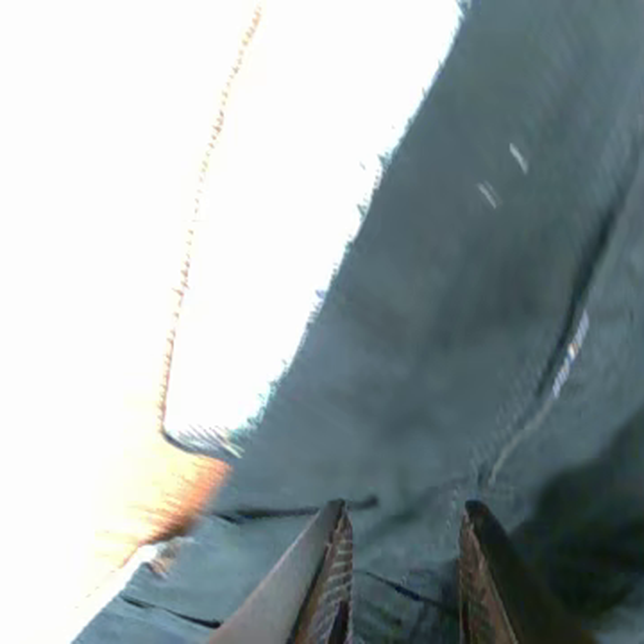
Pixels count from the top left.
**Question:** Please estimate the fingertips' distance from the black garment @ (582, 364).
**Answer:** 114 millimetres

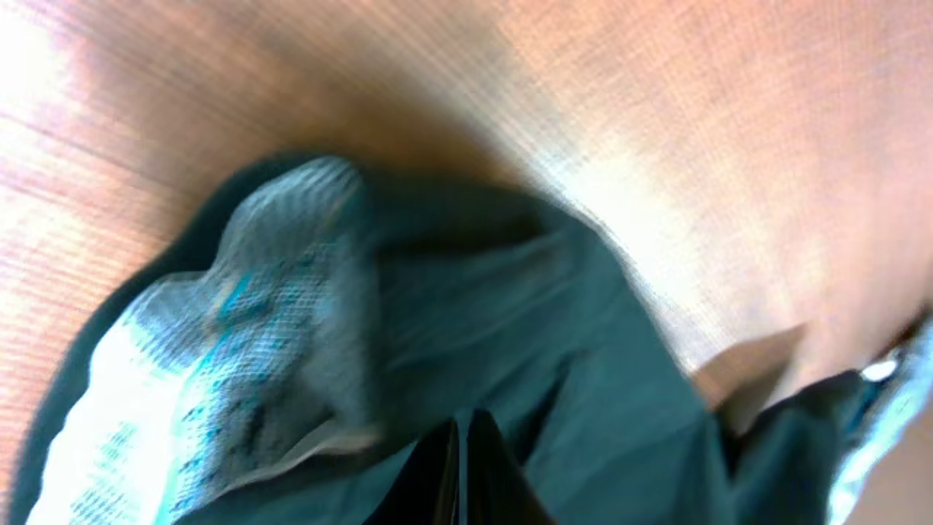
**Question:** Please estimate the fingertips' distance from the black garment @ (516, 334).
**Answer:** 45 millimetres

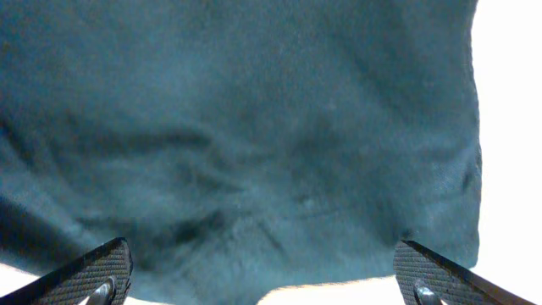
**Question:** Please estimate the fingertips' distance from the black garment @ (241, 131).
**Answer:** 44 millimetres

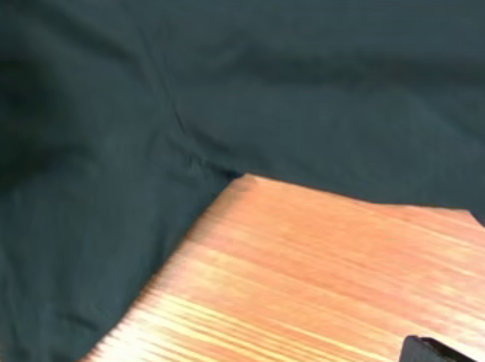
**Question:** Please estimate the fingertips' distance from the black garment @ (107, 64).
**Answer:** 282 millimetres

